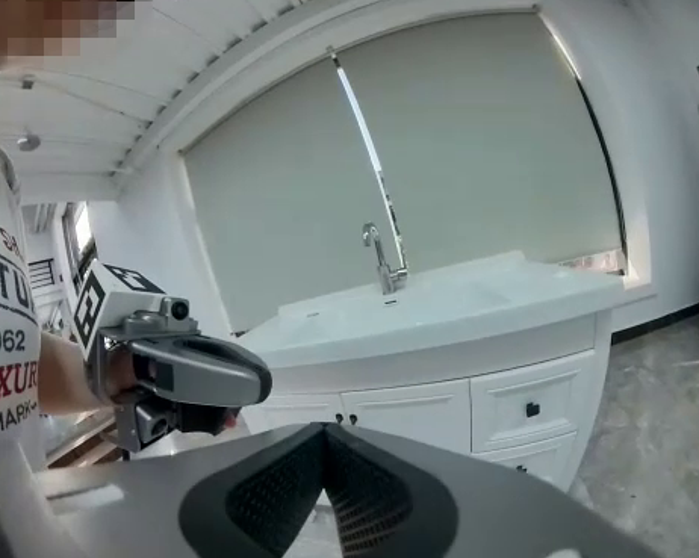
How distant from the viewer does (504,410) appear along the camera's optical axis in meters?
0.418

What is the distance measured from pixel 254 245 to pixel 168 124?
1523 millimetres

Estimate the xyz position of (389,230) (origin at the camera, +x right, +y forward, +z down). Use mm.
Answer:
(283, 1614, -344)

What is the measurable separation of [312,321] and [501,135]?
5.631 feet

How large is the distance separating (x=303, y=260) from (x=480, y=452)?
65.11 inches

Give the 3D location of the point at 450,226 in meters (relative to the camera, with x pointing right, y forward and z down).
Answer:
(0.682, 1.506, -0.369)

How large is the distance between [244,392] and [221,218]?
7.366ft

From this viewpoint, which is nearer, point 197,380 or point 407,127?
point 197,380

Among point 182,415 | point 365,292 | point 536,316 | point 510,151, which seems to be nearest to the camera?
point 182,415

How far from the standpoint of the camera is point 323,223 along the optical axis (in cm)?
172.6

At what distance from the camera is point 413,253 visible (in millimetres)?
1598

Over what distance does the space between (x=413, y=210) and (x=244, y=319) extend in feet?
5.880

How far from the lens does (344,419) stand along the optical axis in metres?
0.517

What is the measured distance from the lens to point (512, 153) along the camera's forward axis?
1.317m

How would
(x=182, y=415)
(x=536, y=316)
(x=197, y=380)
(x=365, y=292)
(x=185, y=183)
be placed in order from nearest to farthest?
(x=197, y=380)
(x=182, y=415)
(x=536, y=316)
(x=365, y=292)
(x=185, y=183)

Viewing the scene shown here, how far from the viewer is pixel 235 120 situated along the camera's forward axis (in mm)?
1765

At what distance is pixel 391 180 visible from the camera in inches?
61.28

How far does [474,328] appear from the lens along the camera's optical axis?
0.386 meters

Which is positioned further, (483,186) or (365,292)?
(483,186)

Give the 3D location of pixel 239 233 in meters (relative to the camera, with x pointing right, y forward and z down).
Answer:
(-0.979, 1.934, -0.430)

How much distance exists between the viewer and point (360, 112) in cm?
151.7

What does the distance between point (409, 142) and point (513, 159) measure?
0.717 meters
